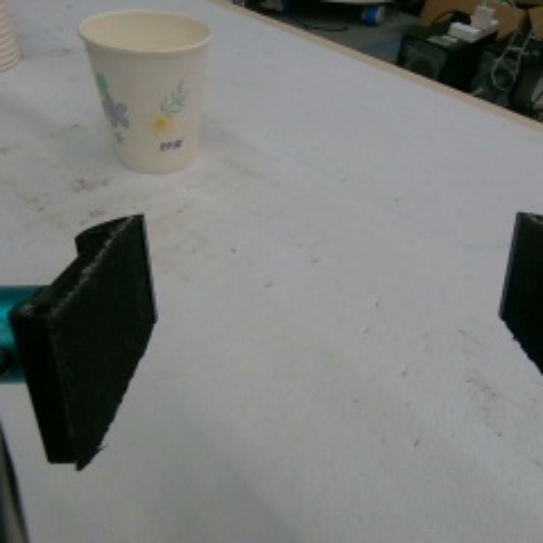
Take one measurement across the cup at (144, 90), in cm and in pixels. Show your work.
Real span ≈ 5.9 cm
Opposite edges: (99, 86), (202, 96)
Span in pixels = √((202 − 99)² + (96 − 86)²) = 103 px
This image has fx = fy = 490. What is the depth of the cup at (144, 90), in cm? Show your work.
Distance from the camera = focal length × real span / span in pixels = 490 × 5.9 / 103 = 28.1 cm
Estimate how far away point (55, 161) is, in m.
0.313
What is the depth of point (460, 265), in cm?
28.0
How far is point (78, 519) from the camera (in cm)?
16.3
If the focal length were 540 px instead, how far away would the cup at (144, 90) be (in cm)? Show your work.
Distance from the camera = focal length × real span / span in pixels = 540 × 5.9 / 103 = 30.9 cm
